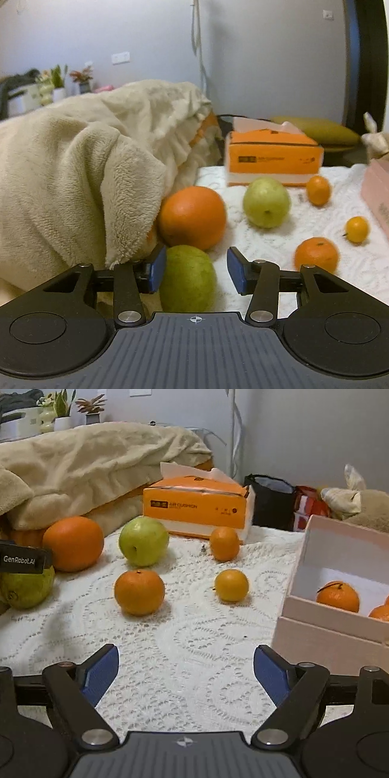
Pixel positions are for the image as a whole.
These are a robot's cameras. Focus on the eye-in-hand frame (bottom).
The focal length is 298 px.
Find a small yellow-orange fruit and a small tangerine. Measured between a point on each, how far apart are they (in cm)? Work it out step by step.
Small yellow-orange fruit: pixel (231, 585), depth ≈ 28.6 cm
Small tangerine: pixel (225, 543), depth ≈ 35.6 cm
Difference in the image plane ≈ 4.9 cm
Depth difference = 35.6 − 28.6 = 7.0 cm
Straight-line distance = √(difference in the image plane² + depth difference²) = √(4.9² + 7.0²) = 8.5 cm
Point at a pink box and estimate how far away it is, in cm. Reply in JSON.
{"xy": [361, 653], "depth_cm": 17.5}
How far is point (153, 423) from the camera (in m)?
1.807
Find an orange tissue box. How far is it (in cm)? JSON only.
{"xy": [193, 506], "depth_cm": 40.6}
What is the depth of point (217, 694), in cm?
19.9
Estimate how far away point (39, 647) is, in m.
0.233
